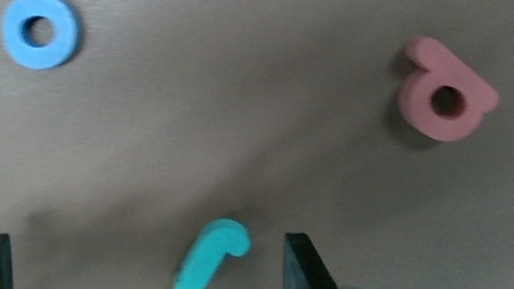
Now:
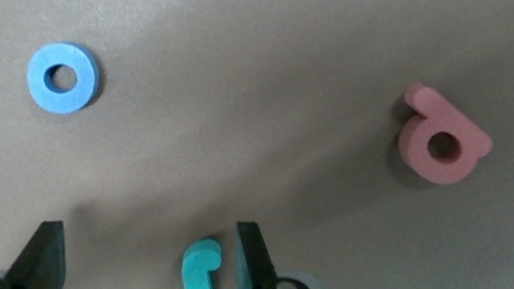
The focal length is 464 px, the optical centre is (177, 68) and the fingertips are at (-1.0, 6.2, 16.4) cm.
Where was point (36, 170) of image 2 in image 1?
[10, 136]
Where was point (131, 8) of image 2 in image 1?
out of view
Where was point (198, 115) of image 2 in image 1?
[195, 87]
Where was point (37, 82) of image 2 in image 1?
[12, 36]
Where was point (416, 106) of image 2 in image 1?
[418, 59]
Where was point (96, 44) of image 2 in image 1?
out of view
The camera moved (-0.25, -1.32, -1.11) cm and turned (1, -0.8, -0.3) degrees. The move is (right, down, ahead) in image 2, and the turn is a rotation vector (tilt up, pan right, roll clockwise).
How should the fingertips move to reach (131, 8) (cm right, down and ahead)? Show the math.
Match in image 1: out of view, so can't triangulate
Depth by eye ≈ 16.5 cm
Right of the camera = (x - centre x) * depth / focal length = (131 - 177) * 16.5 / 464 = -1.6 cm
Down from the camera = (y - centre y) * depth / focal length = (8 - 68) * 16.5 / 464 = -2.1 cm
Offset = (right, down, depth) - fingertips = (-1.6, -2.1, 16.5) - (-1.0, 6.2, 16.4) = (-0.6, -8.3, 0.1) cm
If I closed now, would that point be between the fingertips? no
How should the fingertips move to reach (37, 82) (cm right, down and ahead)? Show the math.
Match in image 1: (12, 36)
Lens distortion: small
Without the rotation = (12, 36) rotated by (-1, 0.8, 0.3) degrees = (20, 43)
Shift in y = 43 - 82 = -39 px
Pixels from centre = 43 - 68 = -25 px
Depth = (focal length * move down - pixels from centre * move ahead) / shift = (464 * (-1.32) - (-25) * (-1.11)) / (-39) = (-612.48 - 27.75) / (-39) = -640.23 / (-39) = 16.4 cm
Right of the camera = (x - centre x) * depth / focal length = (37 - 177) * 16.4 / 464 = -4.9 cm
Down from the camera = (y - centre y) * depth / focal length = (82 - 68) * 16.4 / 464 = 0.5 cm
Offset = (right, down, depth) - fingertips = (-4.9, 0.5, 16.4) - (-1.0, 6.2, 16.4) = (-3.9, -5.7, 0.0) cm
If I closed now, would that point be between the fingertips? no
